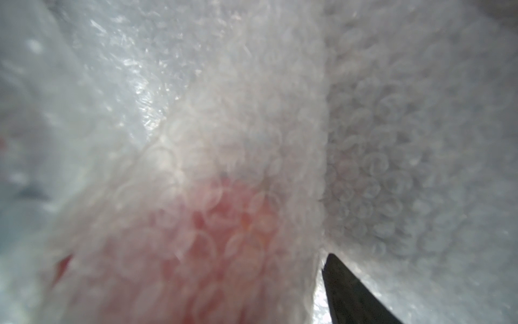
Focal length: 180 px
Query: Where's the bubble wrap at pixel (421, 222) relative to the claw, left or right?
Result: Looks like right.
